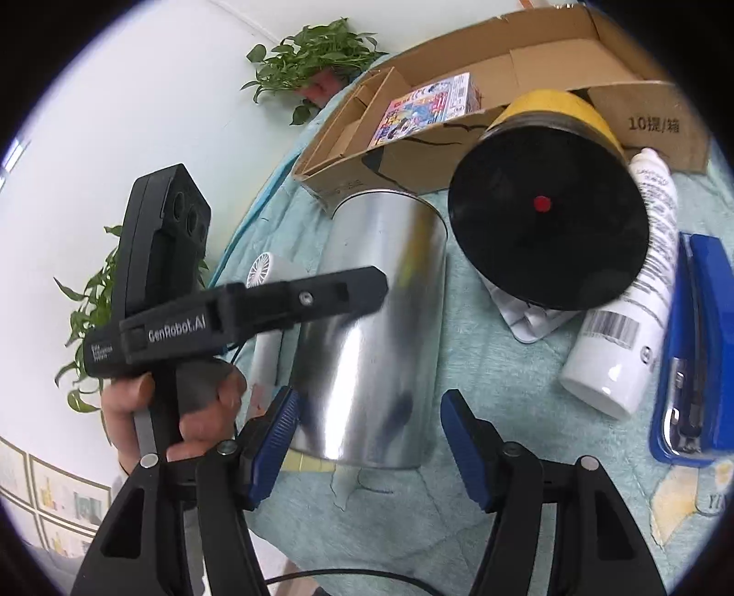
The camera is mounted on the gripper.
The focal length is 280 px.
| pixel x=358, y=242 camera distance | 15.1 cm |
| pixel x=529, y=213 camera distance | 8.7 cm |
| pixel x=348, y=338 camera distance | 13.2 cm |
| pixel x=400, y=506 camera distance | 14.3 cm |
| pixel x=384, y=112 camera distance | 29.8 cm |
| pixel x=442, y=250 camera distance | 17.0 cm |
